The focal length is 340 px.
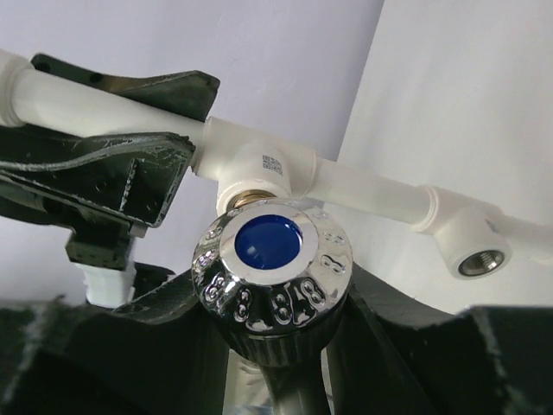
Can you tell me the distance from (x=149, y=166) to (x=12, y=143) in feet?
0.219

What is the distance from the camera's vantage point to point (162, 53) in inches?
26.33

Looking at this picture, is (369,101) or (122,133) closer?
(122,133)

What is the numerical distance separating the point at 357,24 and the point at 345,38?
0.043m

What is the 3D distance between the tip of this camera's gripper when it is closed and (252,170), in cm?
3.6

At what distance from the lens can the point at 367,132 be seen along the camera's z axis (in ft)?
2.208

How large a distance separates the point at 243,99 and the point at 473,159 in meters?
0.477

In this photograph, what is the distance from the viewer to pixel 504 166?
0.365 m

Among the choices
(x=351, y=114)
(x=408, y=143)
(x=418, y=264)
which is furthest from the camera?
(x=351, y=114)

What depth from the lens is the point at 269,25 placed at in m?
0.712

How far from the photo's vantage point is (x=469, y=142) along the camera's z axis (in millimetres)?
419

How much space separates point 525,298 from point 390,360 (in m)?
0.338

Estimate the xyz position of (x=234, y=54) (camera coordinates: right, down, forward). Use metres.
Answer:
(-0.096, -0.324, 0.704)

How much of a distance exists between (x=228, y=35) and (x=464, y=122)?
499 millimetres

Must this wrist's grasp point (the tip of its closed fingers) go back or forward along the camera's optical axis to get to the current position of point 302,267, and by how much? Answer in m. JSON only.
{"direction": "back", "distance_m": 0.067}

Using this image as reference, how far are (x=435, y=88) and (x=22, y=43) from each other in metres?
0.721

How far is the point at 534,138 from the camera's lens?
13.38 inches

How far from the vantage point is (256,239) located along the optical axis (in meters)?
0.091

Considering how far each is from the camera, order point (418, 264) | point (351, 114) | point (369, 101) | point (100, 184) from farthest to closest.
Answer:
point (351, 114) > point (369, 101) > point (418, 264) > point (100, 184)

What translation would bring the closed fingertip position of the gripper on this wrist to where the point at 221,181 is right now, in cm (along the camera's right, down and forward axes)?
(-2.7, -3.0, 1.1)

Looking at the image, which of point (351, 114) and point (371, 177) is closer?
point (371, 177)

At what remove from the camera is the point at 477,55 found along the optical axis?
17.38 inches

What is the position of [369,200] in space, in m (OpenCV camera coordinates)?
(0.052, -0.006, 0.196)

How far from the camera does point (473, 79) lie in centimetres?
43.8

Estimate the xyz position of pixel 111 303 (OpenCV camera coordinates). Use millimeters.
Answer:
(-234, 130, 463)

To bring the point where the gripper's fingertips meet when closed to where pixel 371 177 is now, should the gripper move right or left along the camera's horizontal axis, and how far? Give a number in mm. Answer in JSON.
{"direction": "right", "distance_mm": 54}

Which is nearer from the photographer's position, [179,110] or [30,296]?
[179,110]
